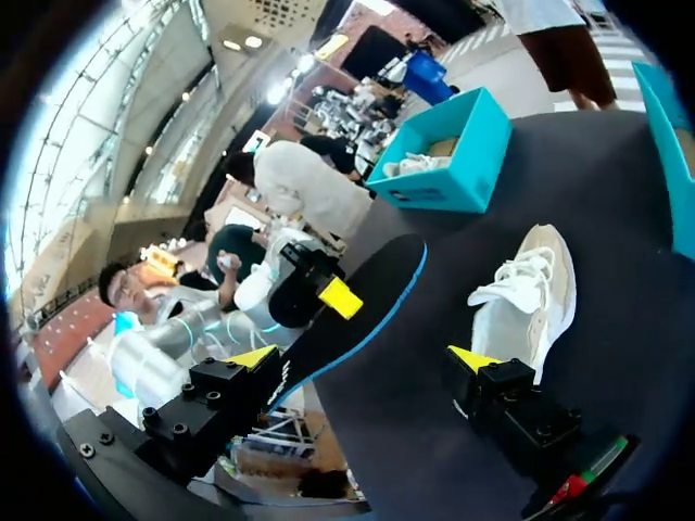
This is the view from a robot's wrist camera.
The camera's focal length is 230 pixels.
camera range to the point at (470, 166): 384 millimeters
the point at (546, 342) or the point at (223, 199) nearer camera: The point at (546, 342)
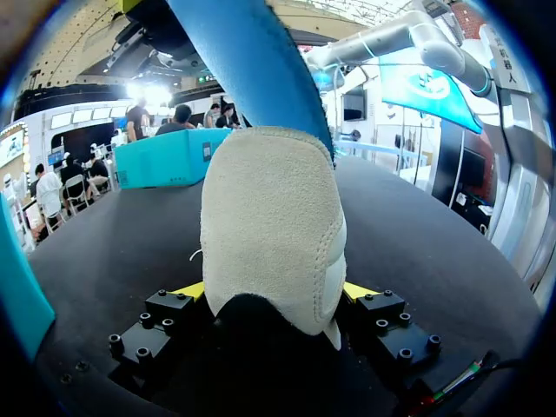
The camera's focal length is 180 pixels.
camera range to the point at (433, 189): 1364 millimeters
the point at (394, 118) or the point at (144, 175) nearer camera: The point at (144, 175)
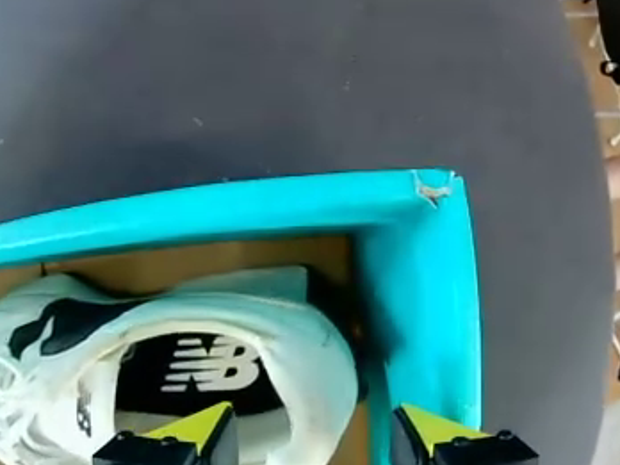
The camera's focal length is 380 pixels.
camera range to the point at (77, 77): 221 millimeters
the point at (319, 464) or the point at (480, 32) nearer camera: The point at (319, 464)
